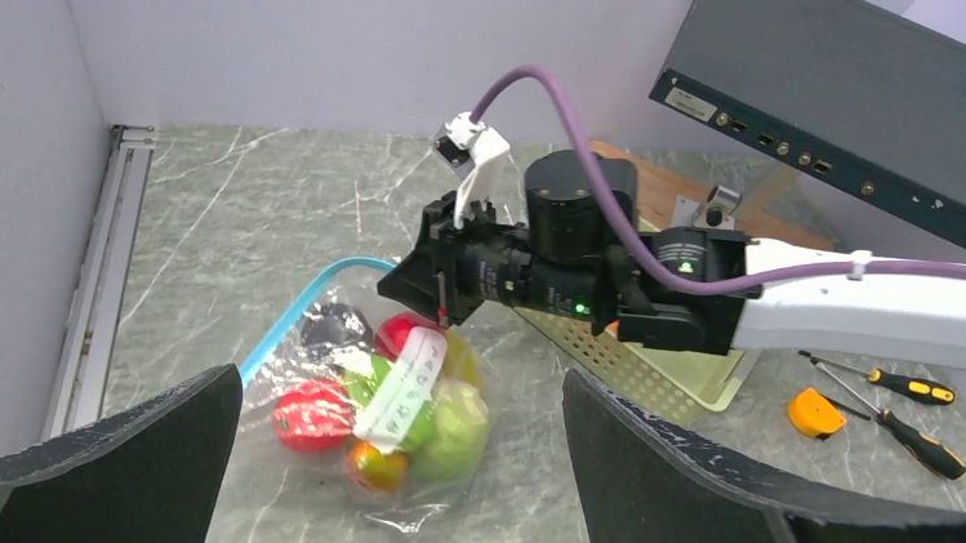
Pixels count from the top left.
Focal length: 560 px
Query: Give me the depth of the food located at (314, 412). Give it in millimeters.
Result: about 464 mm
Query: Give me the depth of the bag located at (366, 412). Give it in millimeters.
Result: about 451 mm
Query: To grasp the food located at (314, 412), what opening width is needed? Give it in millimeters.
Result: about 69 mm
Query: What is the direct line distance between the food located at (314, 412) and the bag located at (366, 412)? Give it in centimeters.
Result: about 4.7 cm
